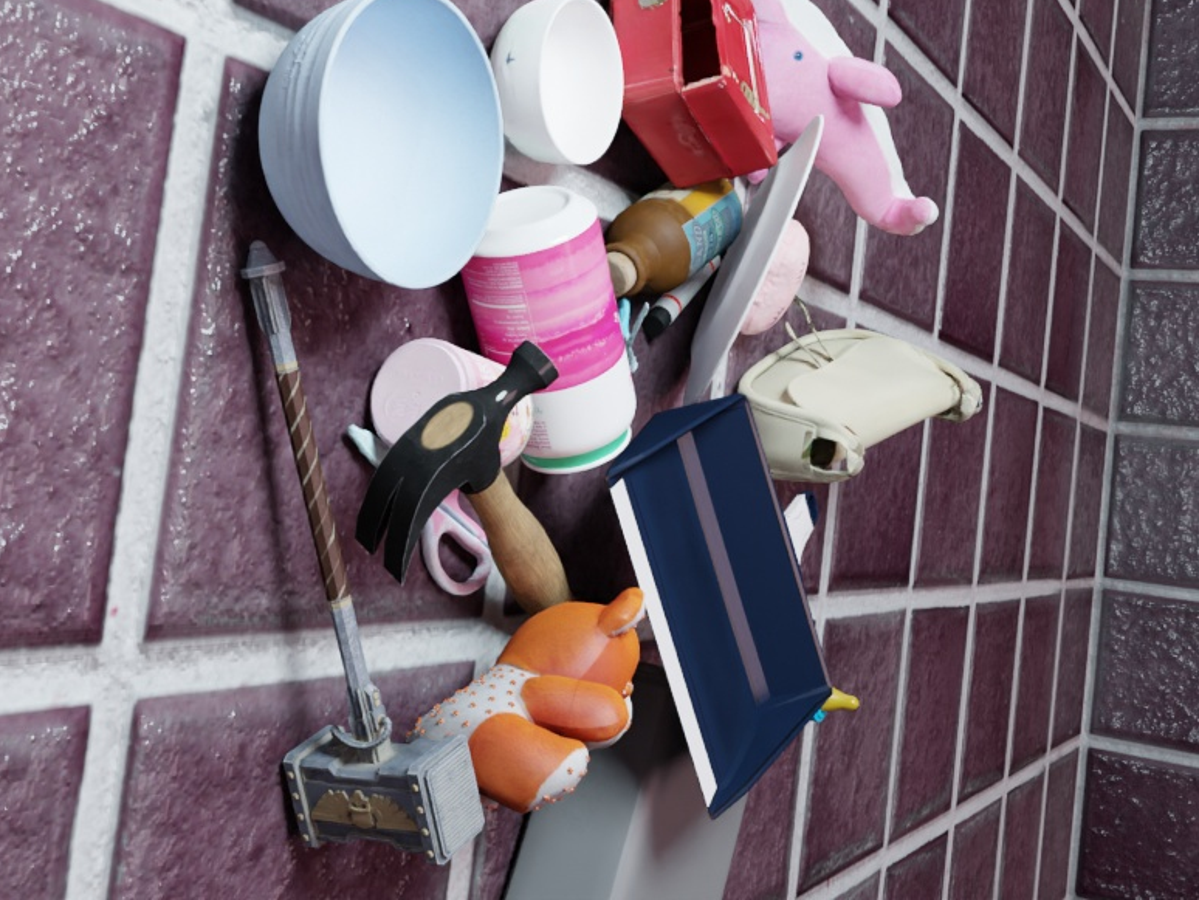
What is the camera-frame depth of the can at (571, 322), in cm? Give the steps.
Edge pixels: (519, 187), (579, 472)
Actual span across the line of sight ≈ 18.0 cm
Apparent span = sqrt((579 - 519)^2 + (472 - 187)^2) = 291 px
Focal length ≈ 1420 px
Depth = focal length * actual span / apparent span = 1420 * 18.0 / 291 = 87.8 cm
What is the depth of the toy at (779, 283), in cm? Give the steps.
Edge pixels: (799, 221), (749, 335)
Actual span across the line of sight ≈ 10.7 cm
Apparent span = sqrt((799 - 749)^2 + (335 - 221)^2) = 124 px
Depth = focal length * actual span / apparent span = 1420 * 10.7 / 124 = 122.5 cm
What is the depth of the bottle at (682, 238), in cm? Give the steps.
Edge pixels: (605, 230), (739, 229)
Actual span across the line of sight ≈ 9.7 cm
Apparent span = sqrt((739 - 605)^2 + (230 - 229)^2) = 134 px
Depth = focal length * actual span / apparent span = 1420 * 9.7 / 134 = 102.8 cm
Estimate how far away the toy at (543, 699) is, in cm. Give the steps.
Edge pixels: (473, 770), (643, 609)
Actual span across the line of sight ≈ 13.9 cm
Apparent span = sqrt((643 - 473)^2 + (770 - 609)^2) = 234 px
Depth = focal length * actual span / apparent span = 1420 * 13.9 / 234 = 84.4 cm
